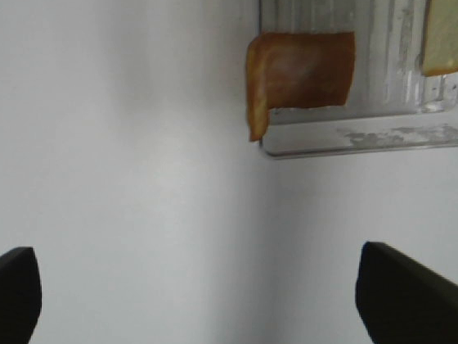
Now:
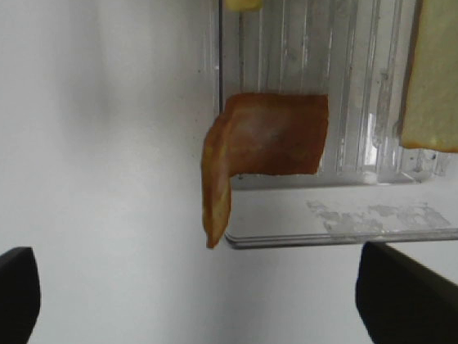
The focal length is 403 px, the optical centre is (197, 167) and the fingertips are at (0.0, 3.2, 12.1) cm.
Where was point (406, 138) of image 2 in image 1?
[427, 67]
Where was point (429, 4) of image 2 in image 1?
out of view
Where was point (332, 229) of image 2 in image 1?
[358, 143]
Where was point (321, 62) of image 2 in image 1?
[347, 2]
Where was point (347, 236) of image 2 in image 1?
[371, 146]
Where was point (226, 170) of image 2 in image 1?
[265, 84]
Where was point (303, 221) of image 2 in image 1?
[332, 140]
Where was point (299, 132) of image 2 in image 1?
[329, 66]
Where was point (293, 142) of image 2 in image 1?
[323, 77]
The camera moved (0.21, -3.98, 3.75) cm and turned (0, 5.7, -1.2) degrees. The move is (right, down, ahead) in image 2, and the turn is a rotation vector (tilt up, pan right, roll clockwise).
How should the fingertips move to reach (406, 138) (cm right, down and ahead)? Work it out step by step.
Same point in image 1: (427, 67)
Lens distortion: small
Without the rotation = (427, 67) rotated by (0, -5.7, 1.2) degrees = (378, 76)
Disparity in y = 76 - 138 = -62 px
Pixels from centre = 76 - 167 = -91 px
Depth = (focal length * move down - pixels from centre * move ahead) / disparity = (403 * (-3.98) - (-91) * 3.75) / (-62) = (-1603.94 - (-341.25)) / (-62) = -1262.69 / (-62) = 20.4 cm
Right of the camera = (x - centre x) * depth / focal length = (406 - 197) * 20.4 / 403 = 10.6 cm
Down from the camera = (y - centre y) * depth / focal length = (138 - 167) * 20.4 / 403 = -1.5 cm
Offset = (right, down, depth) - fingertips = (10.6, -1.5, 20.4) - (0.0, 3.2, 12.1) = (10.6, -4.7, 8.3) cm
Between the fingers? no
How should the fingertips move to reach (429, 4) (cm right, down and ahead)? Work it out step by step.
Same point in image 1: out of view, so can't triangulate
Depth ~ 18.8 cm
Right of the camera ~ 10.7 cm
Down from the camera ~ -7.5 cm
Offset = (right, down, depth) - fingertips = (10.7, -7.5, 18.8) - (0.0, 3.2, 12.1) = (10.7, -10.7, 6.7) cm
Between the fingers? no
